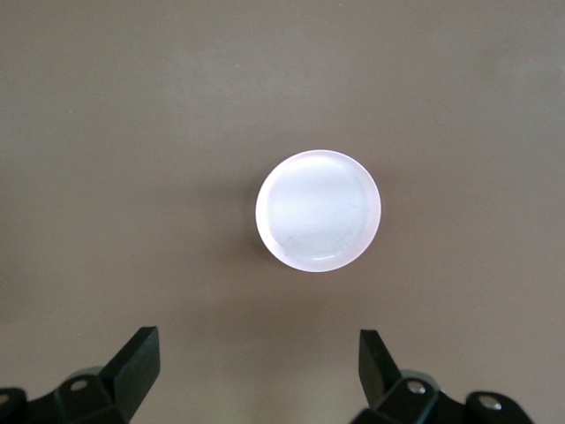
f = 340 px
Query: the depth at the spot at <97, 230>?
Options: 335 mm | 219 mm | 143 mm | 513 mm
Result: 513 mm
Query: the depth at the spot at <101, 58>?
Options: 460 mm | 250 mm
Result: 460 mm
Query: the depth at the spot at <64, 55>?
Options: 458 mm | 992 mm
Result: 458 mm
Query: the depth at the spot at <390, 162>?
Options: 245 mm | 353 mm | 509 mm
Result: 509 mm
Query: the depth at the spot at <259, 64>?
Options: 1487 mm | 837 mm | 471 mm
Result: 471 mm
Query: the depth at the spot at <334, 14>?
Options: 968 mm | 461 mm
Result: 461 mm
